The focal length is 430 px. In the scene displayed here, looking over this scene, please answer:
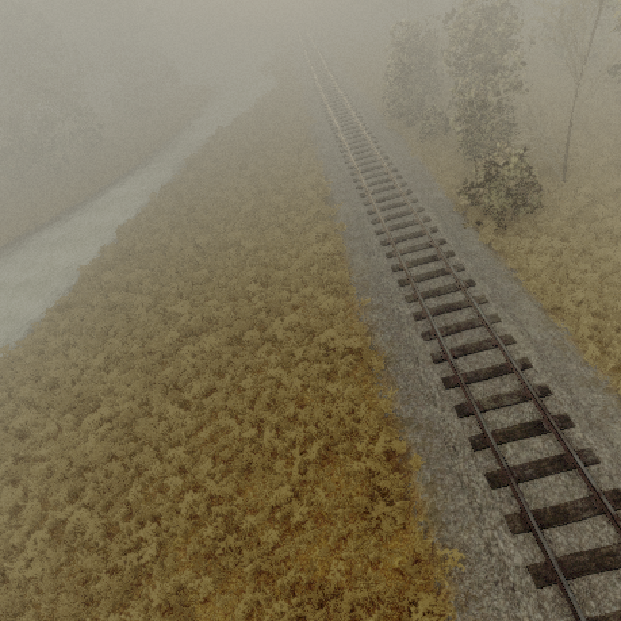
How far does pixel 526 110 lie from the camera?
18.0m

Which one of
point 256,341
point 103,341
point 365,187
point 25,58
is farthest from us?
point 25,58

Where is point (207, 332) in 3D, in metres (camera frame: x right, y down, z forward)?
(-4.11, 0.84, 17.65)

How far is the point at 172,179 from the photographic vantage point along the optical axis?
111 feet

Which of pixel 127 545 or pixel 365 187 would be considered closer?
pixel 127 545

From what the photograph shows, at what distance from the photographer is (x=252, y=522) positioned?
1128 cm

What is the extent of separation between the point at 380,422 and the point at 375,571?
3732mm

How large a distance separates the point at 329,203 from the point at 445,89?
17087mm

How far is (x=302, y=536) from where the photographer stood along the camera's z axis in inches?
421

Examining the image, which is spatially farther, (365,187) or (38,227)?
(38,227)

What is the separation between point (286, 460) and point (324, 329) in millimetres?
5004

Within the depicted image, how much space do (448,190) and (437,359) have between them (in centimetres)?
1086

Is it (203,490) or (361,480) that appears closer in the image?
(361,480)

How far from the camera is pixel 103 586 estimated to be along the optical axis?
11.0m

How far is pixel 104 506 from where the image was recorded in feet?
42.6

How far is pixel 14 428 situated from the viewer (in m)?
16.7

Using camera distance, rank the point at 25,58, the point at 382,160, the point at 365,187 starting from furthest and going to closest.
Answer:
the point at 25,58
the point at 382,160
the point at 365,187

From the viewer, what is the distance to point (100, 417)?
52.3ft

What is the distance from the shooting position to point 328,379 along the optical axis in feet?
47.7

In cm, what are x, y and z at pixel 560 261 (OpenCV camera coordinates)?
(919, -181, 1552)

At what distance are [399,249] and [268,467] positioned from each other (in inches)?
394
